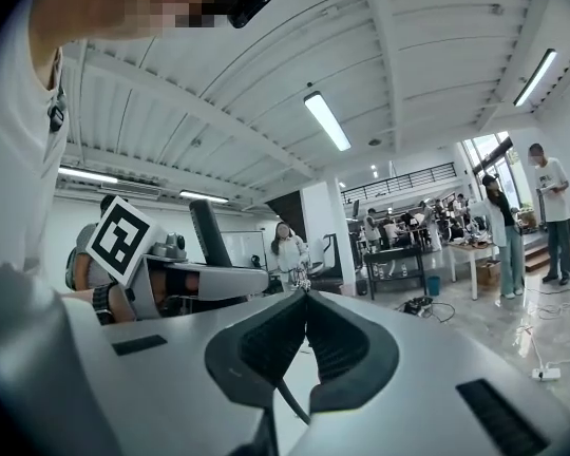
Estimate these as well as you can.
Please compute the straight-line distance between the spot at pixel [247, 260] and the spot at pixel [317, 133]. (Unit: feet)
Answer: Approx. 9.8 feet
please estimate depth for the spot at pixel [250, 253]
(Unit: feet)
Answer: Approx. 12.5 feet
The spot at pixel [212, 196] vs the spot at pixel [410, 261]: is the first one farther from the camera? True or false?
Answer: True
